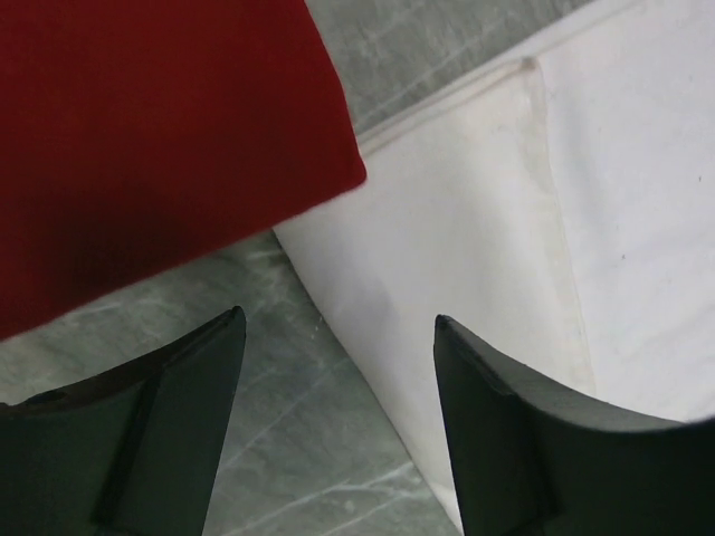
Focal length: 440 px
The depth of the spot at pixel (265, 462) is 20 cm.
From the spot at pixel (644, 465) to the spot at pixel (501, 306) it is 18 cm.
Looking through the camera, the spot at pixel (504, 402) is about 8 cm away.
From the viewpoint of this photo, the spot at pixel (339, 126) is 12 cm away.
